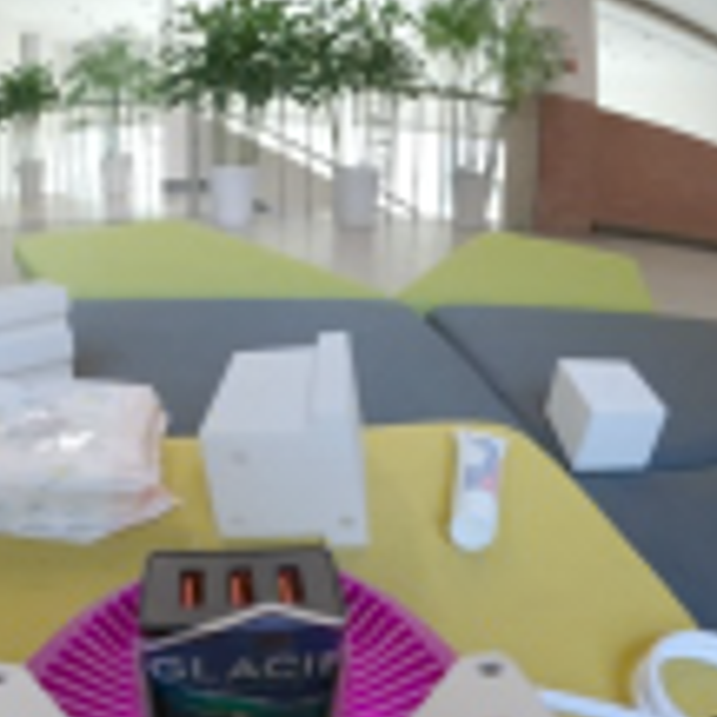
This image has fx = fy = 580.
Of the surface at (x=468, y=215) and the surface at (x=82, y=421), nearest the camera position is the surface at (x=82, y=421).
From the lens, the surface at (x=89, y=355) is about 1.9 feet away.
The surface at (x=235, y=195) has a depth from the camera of 12.5 feet.
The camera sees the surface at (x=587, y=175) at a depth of 14.4 feet.
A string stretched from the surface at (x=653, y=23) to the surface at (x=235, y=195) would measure 19.1 feet.
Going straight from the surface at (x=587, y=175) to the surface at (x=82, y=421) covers 15.9 feet.
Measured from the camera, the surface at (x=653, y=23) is 18.1 feet away.
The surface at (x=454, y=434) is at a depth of 1.3 feet.
